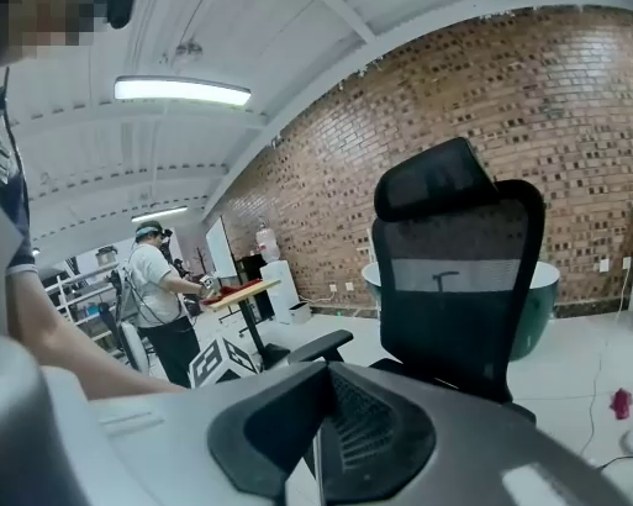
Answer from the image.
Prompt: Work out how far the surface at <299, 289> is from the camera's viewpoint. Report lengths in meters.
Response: 2.60 m.

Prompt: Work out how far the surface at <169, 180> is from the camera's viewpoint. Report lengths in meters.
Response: 2.65 m.

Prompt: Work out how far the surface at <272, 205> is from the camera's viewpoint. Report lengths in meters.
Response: 2.52 m.

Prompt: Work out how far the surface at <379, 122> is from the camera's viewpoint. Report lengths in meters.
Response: 1.36 m.

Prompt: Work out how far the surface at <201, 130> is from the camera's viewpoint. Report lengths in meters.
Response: 2.09 m.

